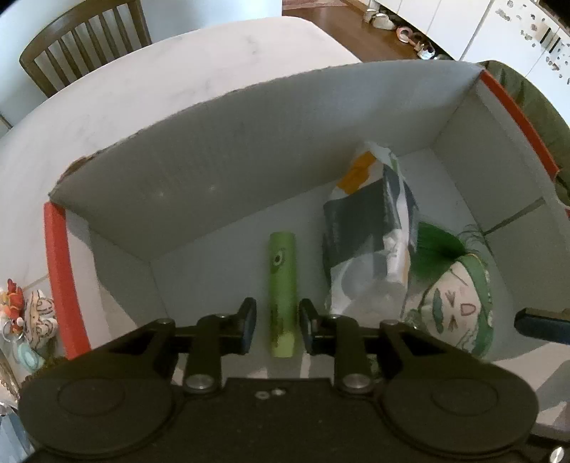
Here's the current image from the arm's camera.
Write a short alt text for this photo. A black gripper reaches over an open box holding a slim green object and some crumpled packaging.
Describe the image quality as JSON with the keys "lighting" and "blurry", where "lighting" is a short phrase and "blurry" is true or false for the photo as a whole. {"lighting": "soft, even indoor light", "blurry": false}
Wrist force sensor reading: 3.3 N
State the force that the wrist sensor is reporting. The wrist sensor is reporting a force of 3.3 N.
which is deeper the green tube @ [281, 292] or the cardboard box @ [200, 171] the green tube
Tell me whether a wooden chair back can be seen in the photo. Yes, a wooden chair back with slats is visible at the top left.
